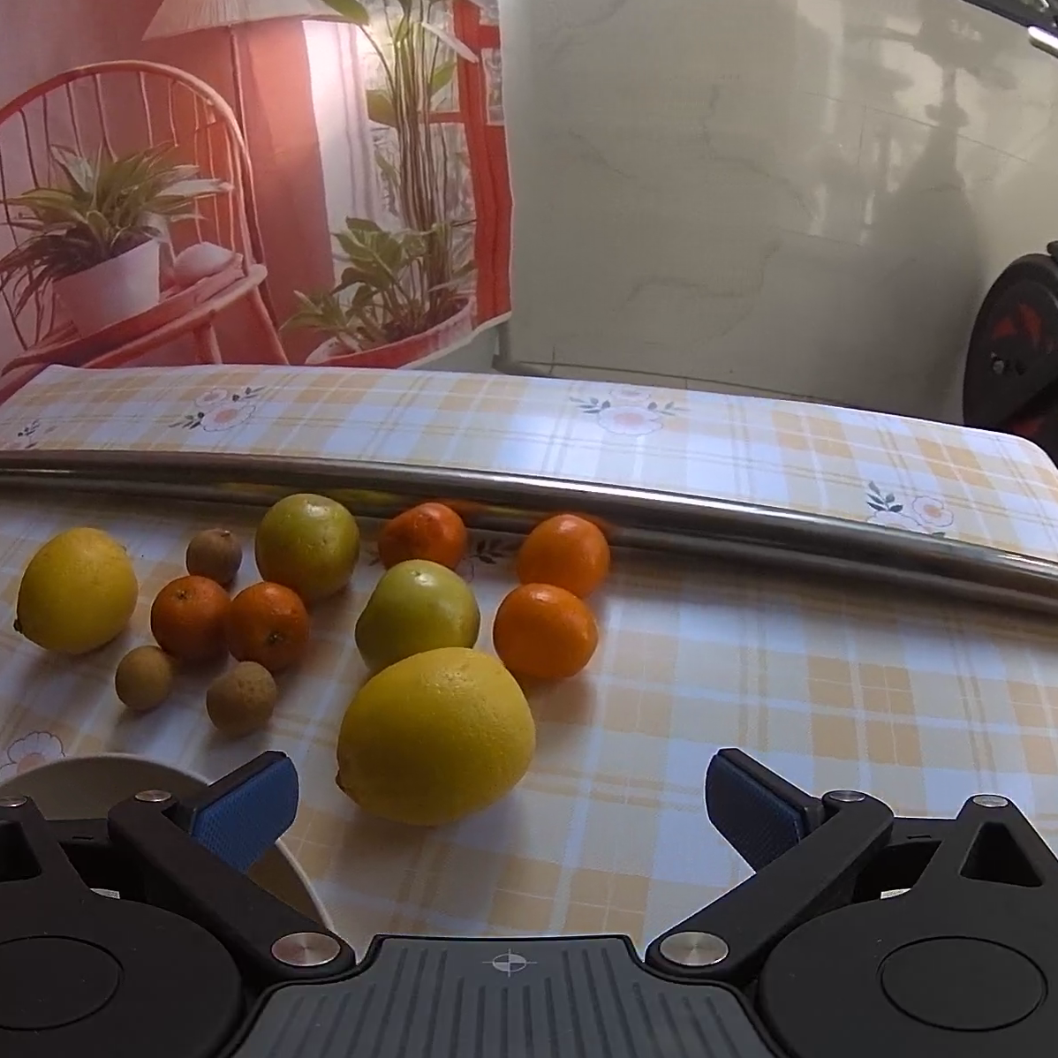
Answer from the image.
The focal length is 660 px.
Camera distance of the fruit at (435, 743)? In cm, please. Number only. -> 19
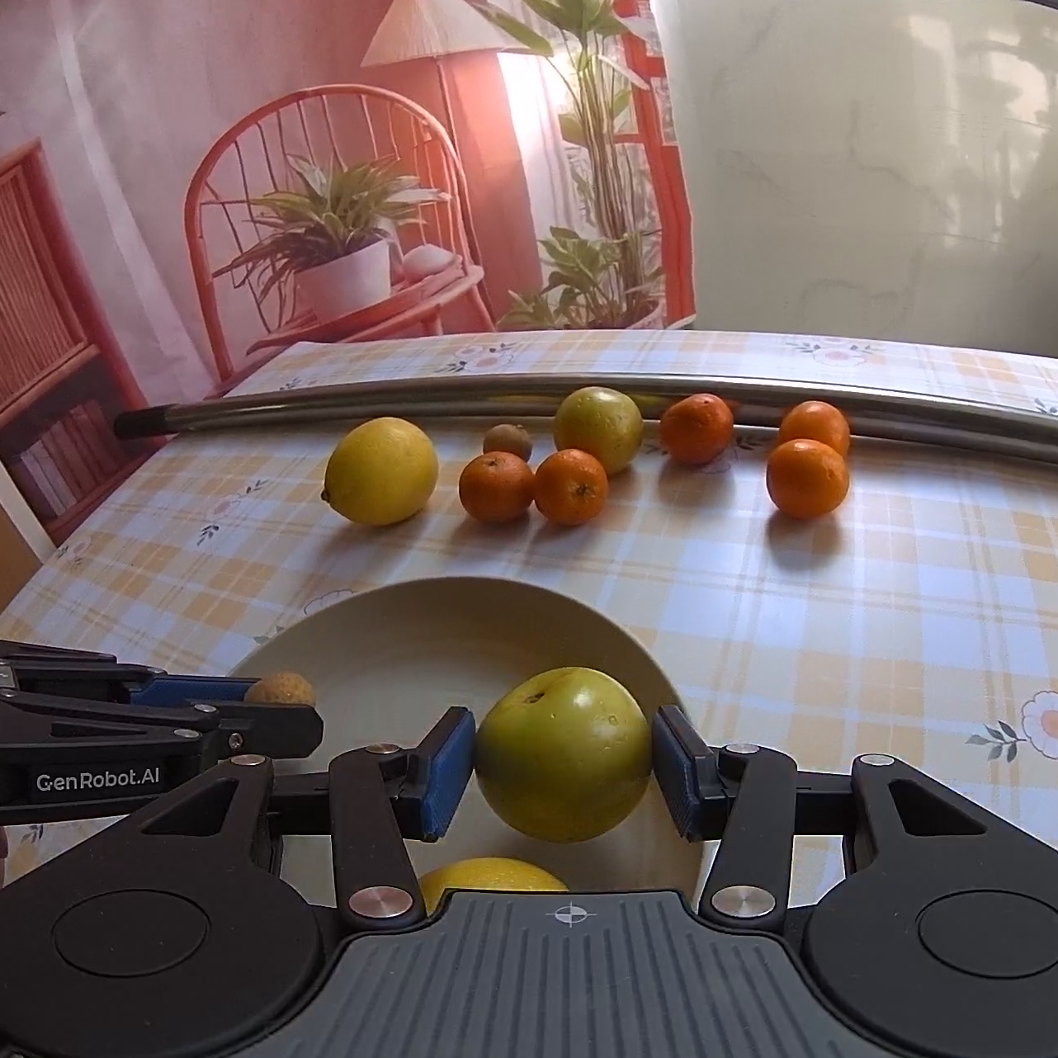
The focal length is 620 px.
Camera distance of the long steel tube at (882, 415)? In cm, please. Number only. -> 29
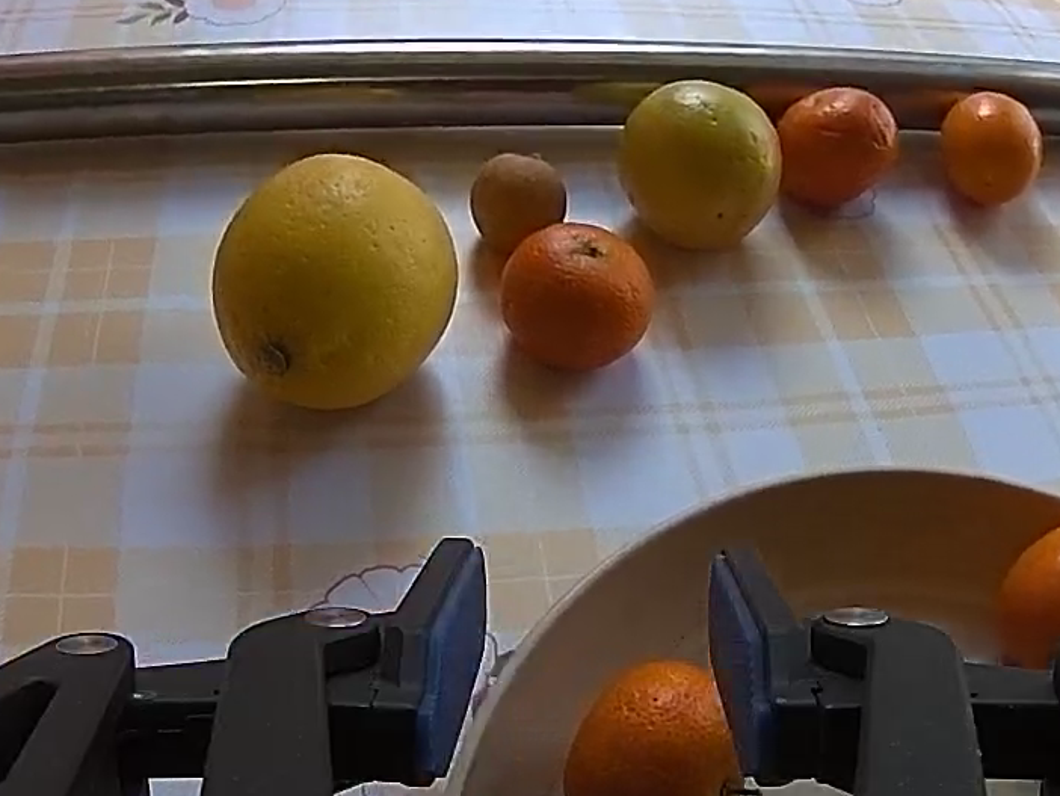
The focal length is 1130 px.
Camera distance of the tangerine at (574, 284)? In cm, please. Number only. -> 27
